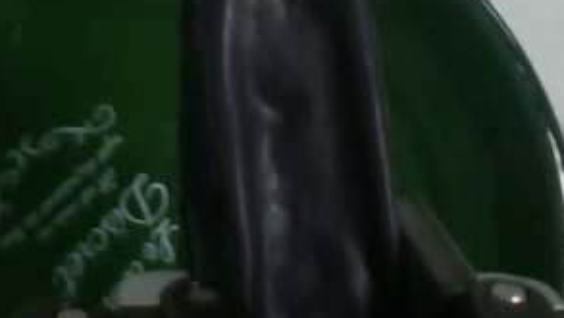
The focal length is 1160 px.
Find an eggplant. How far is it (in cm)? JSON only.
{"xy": [282, 135], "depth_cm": 16.3}
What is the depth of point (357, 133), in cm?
16.4
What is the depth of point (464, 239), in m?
0.308
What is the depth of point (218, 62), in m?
0.166
